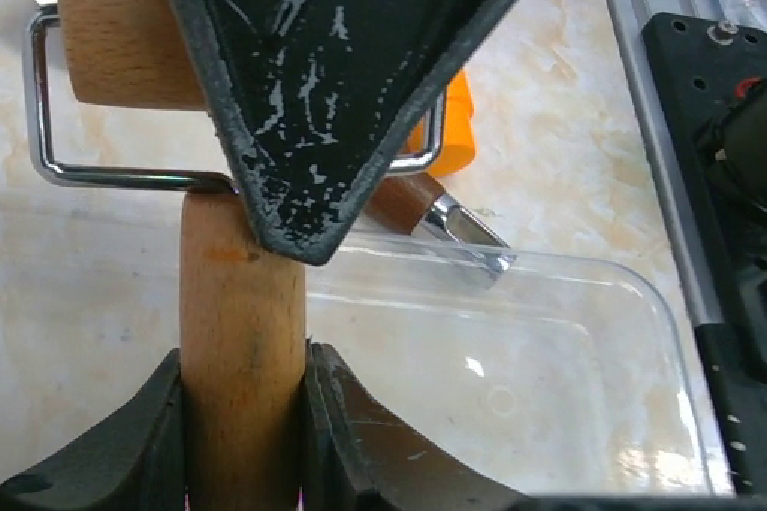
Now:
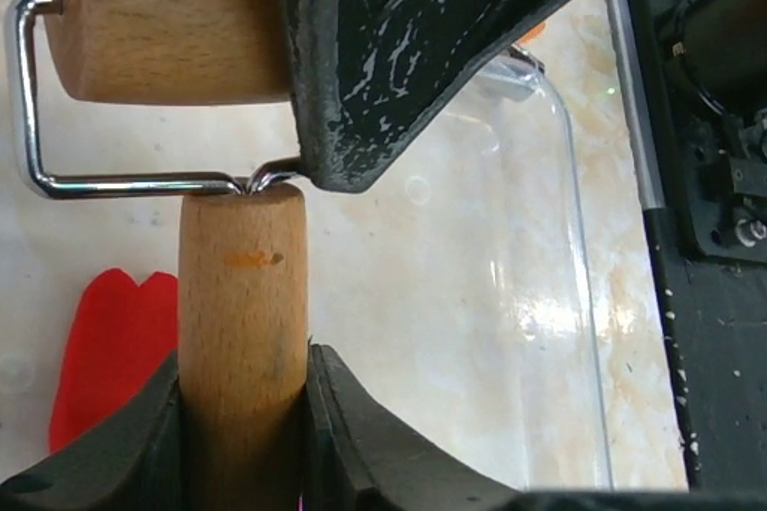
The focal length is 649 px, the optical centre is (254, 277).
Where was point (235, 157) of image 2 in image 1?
hidden
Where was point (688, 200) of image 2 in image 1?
[747, 315]
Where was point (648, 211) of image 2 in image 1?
[700, 327]
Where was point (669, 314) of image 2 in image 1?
[736, 445]
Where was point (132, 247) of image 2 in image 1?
[99, 360]
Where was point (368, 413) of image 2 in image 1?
on the gripper
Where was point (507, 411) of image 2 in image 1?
out of view
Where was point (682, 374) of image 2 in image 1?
out of view
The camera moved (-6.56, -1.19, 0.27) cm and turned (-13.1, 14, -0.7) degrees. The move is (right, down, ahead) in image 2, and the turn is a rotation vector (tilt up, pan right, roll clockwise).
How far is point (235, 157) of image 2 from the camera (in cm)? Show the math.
In image 1: hidden, so can't triangulate
Depth by eye: about 21.5 cm
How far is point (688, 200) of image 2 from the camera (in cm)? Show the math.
In image 1: (747, 315)
Lens distortion: too large to triangulate
Depth by eye: about 28.7 cm
